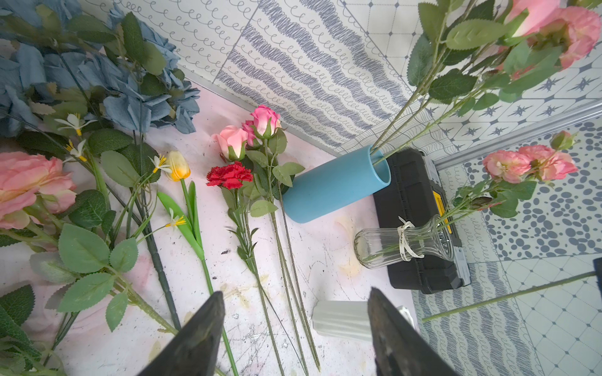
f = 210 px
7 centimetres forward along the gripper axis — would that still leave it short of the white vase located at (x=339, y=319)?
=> Yes.
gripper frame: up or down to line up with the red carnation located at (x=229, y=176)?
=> Down.
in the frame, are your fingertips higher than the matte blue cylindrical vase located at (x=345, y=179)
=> No.
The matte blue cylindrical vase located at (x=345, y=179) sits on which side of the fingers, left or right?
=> Right.
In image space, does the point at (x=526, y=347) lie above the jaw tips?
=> No.
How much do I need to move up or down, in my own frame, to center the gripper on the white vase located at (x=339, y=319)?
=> 29 centimetres down.
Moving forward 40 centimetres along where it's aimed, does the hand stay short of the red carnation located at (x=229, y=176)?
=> No.
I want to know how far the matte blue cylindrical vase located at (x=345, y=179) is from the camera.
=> 36 centimetres.
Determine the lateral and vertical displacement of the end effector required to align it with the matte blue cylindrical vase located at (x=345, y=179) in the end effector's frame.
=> 8 centimetres right; 7 centimetres down.
